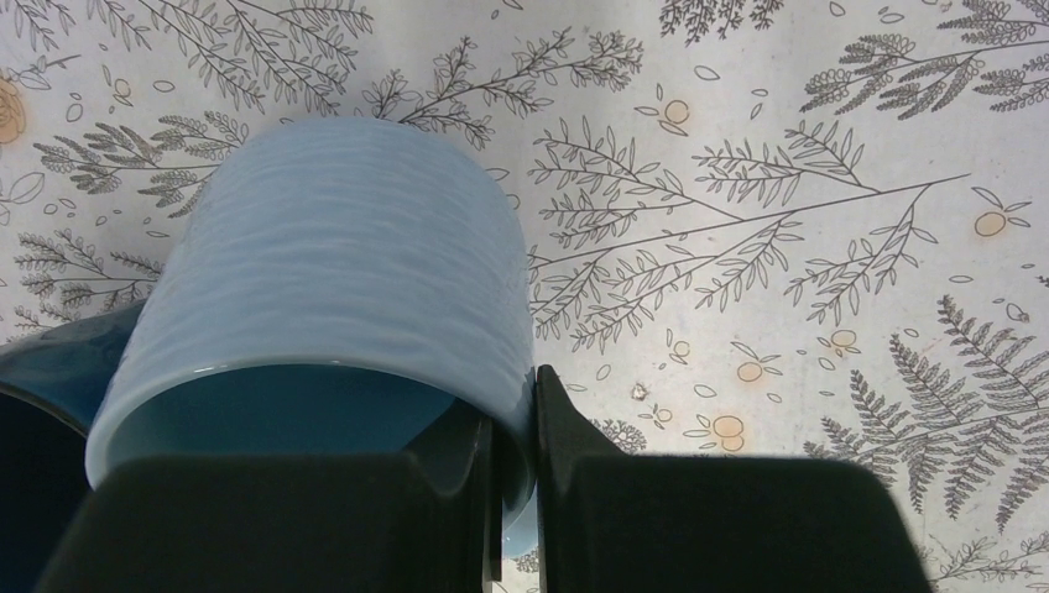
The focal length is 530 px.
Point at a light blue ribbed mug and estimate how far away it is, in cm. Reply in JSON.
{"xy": [333, 318], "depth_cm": 9.2}
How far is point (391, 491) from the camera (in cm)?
3.5
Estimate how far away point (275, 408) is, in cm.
14.2
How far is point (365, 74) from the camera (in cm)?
17.9
